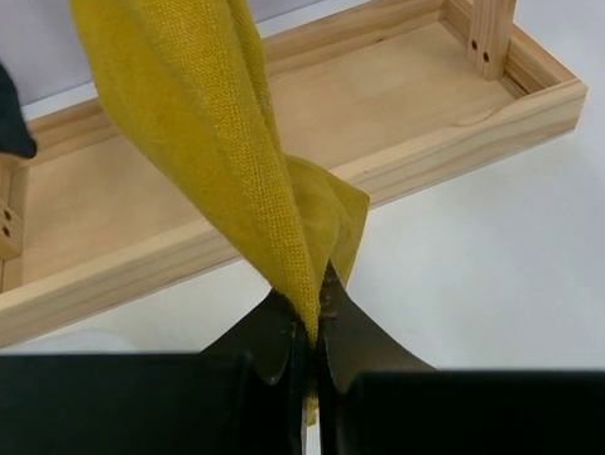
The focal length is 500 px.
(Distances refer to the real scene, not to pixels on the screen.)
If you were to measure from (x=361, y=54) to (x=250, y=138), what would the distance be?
0.510 meters

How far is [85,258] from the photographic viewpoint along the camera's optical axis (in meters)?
0.464

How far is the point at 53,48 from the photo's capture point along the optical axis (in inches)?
24.80

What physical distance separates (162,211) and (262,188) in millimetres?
401

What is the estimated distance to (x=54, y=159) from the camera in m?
0.554

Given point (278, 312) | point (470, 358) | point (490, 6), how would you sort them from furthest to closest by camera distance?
1. point (490, 6)
2. point (470, 358)
3. point (278, 312)

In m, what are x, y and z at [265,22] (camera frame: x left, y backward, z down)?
(0.050, -0.660, -0.280)

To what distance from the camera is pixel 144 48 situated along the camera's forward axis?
10.3 centimetres

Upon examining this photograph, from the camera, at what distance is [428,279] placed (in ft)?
1.287

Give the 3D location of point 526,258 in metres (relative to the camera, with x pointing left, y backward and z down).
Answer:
(-0.177, -0.388, 0.024)

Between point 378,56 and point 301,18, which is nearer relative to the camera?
point 378,56

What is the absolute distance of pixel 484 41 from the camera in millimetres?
484

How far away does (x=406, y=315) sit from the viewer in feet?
1.243

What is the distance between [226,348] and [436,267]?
33.7 centimetres

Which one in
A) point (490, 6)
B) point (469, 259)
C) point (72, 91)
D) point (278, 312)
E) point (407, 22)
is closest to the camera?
point (278, 312)

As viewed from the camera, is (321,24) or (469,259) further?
(321,24)

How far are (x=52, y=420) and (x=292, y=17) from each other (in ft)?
2.274

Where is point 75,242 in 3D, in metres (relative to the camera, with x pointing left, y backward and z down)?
(0.220, -0.478, 0.014)

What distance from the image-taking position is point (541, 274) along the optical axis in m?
0.377

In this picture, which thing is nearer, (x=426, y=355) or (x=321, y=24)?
(x=426, y=355)

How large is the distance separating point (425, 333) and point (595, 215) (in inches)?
6.91

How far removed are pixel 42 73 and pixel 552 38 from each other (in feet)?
2.090

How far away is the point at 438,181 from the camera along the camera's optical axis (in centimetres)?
44.3
